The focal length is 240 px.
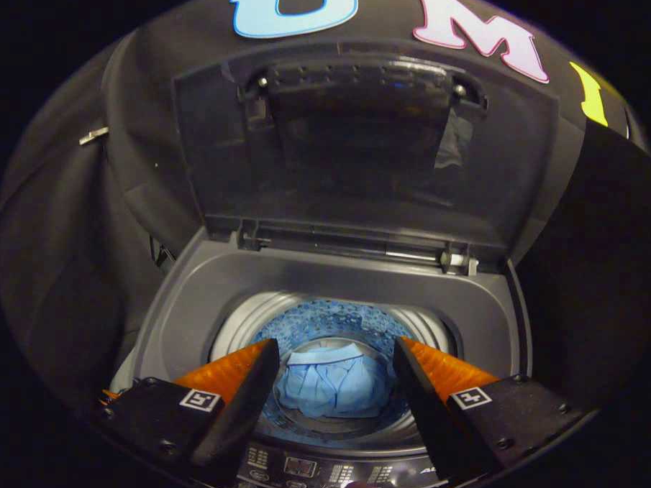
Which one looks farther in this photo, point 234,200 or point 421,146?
point 234,200

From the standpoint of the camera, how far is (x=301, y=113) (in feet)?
0.52

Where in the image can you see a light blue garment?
(335, 384)

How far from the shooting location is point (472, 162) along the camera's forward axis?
0.523ft

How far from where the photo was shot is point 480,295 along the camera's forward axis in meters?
0.21

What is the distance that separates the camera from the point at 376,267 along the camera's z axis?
238mm

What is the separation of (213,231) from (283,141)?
0.519ft

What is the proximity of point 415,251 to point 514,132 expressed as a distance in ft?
0.57

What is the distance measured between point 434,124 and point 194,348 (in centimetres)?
33.9

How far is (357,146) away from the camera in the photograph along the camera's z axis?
173 mm

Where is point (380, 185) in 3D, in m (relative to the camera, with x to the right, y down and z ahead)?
(0.047, -0.058, 0.195)

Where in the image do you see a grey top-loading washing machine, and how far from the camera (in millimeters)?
[196, 293], 231 millimeters

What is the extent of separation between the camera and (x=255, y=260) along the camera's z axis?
10.09 inches

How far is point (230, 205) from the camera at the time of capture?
23.9 cm

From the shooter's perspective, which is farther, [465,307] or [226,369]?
[465,307]

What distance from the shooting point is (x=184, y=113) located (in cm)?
16.2

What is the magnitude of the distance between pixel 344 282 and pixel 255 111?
0.22m

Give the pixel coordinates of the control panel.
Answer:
(316,473)

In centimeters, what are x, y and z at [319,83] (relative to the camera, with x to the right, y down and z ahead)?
(-0.6, -13.8, 13.7)

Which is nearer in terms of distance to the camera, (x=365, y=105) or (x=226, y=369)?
(x=226, y=369)

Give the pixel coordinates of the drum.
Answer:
[332,323]
